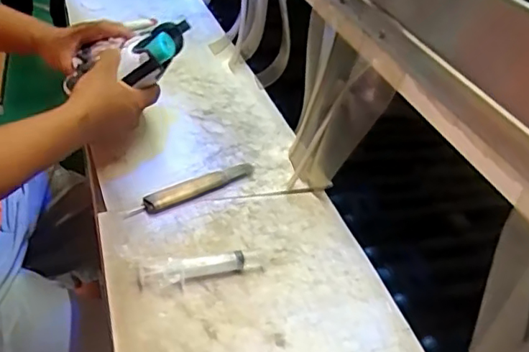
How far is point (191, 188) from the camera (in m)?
0.702
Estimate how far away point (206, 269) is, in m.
0.581
